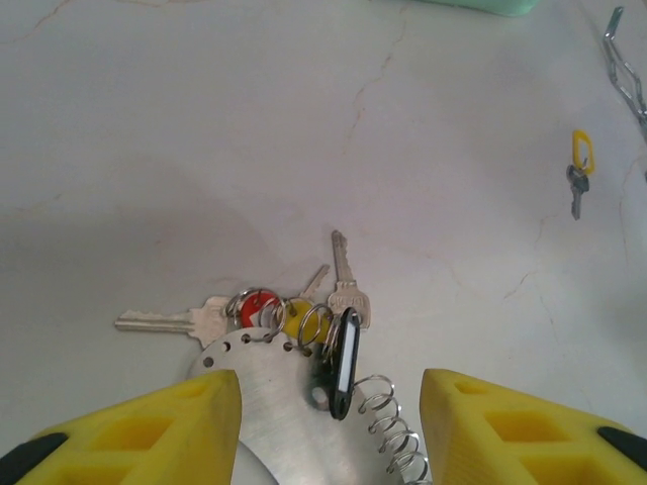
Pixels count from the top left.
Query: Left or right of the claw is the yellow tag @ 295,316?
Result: left
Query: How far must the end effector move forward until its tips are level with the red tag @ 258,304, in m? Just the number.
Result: 0.082
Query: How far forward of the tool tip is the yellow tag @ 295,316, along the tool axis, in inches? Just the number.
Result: 3.3
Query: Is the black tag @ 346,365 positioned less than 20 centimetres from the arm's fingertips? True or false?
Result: true
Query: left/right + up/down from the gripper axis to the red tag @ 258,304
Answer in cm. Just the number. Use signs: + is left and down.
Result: (3.2, 3.2)
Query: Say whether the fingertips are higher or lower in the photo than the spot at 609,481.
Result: higher
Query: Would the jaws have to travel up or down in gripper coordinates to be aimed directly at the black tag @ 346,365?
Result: down
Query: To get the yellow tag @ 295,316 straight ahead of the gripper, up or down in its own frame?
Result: down
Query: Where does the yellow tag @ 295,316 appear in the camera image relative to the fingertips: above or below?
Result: above
